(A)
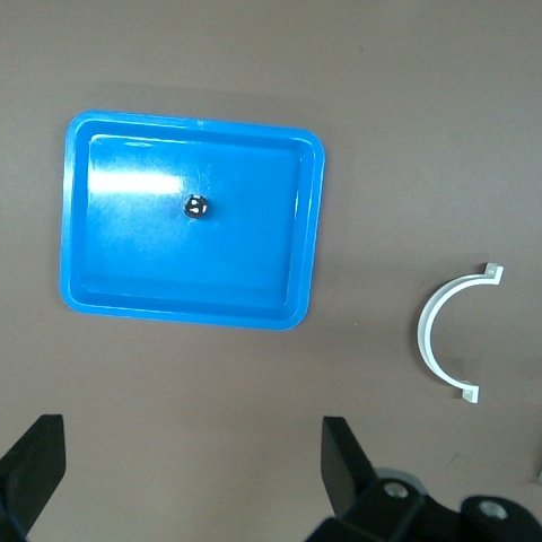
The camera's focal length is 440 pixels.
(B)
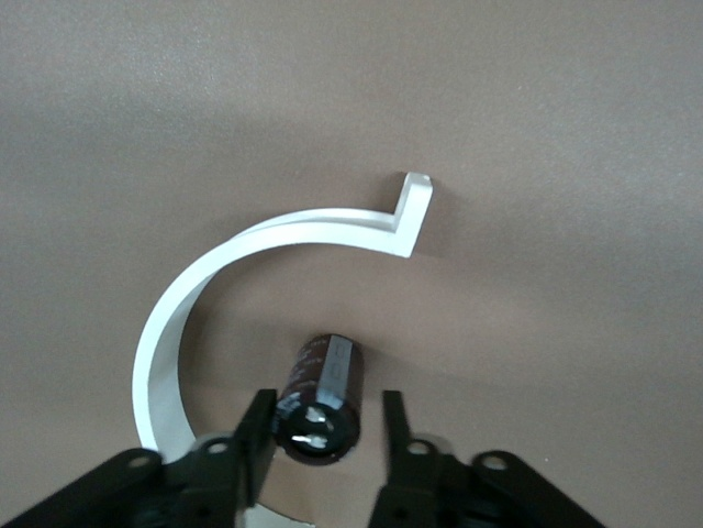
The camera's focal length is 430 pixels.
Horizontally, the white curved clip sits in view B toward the left.
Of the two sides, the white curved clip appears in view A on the right.
